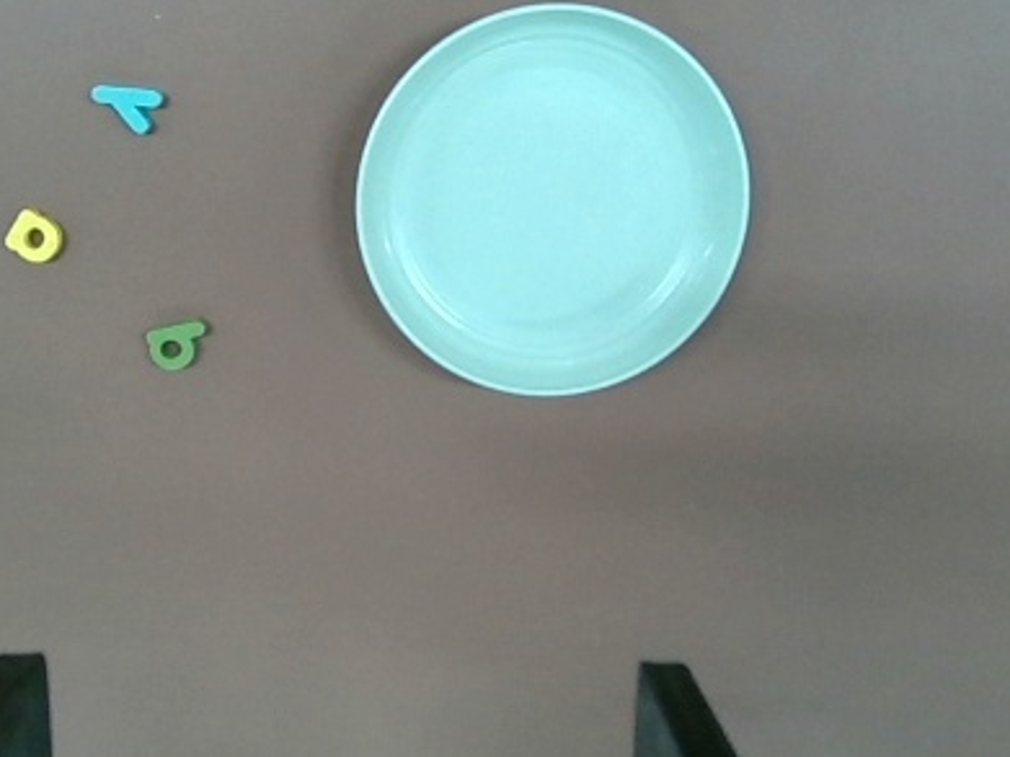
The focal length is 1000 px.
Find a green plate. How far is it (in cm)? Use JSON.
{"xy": [551, 202], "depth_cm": 52.5}
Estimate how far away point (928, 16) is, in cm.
50.5
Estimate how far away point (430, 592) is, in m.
0.588
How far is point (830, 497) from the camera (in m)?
0.573
